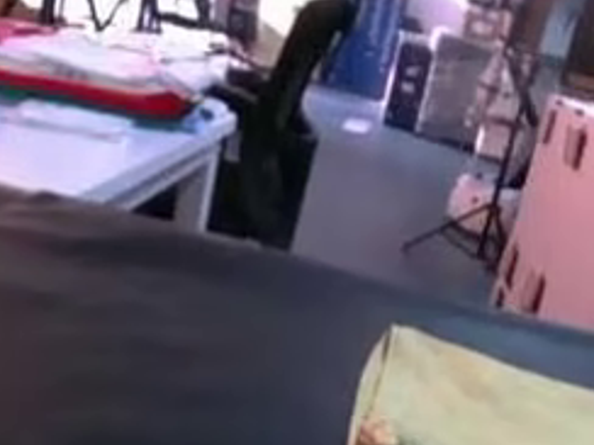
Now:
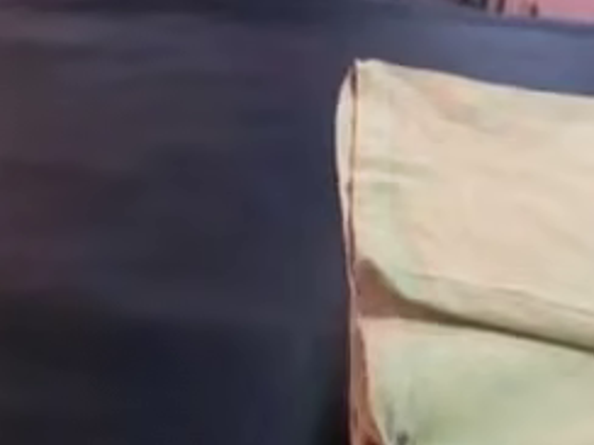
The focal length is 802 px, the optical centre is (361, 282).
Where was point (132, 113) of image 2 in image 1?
[79, 380]
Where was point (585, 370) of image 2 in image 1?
out of view
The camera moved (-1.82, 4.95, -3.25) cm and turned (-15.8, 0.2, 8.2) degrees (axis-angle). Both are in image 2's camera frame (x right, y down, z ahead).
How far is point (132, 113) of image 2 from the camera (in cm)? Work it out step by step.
In image 1: (79, 380)
Lens distortion: small
Without the rotation = (79, 380) rotated by (15.8, -0.2, -8.2) degrees = (77, 198)
Disparity in y = 198 − 113 = 85 px
Pixels from centre = 198 − 282 = -84 px
Depth = (focal length × move down − pixels from centre × move ahead) ÷ disparity = (802 × 4.95 − (-84) × (-3.25)) ÷ 85 = (3969.9 − 273) ÷ 85 = 3696.9 ÷ 85 = 43.5 cm
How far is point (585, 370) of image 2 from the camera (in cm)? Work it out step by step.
In image 1: out of view, so can't triangulate
Depth by eye ≈ 29.0 cm
